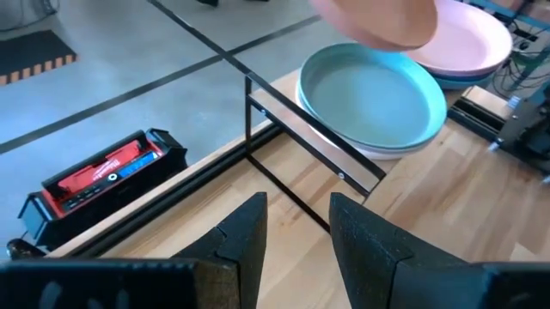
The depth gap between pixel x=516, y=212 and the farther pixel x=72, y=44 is 163.3 cm.
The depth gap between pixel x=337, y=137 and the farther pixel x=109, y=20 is 209.0 cm.
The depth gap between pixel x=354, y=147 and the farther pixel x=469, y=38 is 15.2 cm.
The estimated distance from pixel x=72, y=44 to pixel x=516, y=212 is 275.0 cm.
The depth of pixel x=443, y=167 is 53.0 cm.
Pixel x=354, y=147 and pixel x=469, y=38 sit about 33.5 cm from each other.
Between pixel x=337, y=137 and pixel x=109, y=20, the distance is 283.1 cm.
